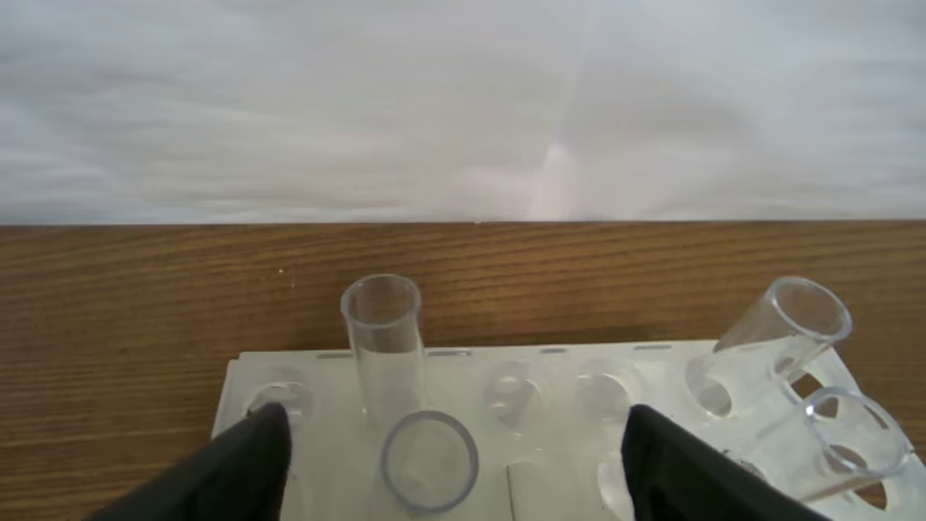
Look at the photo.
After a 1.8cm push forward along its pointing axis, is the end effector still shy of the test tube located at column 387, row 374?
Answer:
yes
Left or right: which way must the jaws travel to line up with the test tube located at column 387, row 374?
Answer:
left
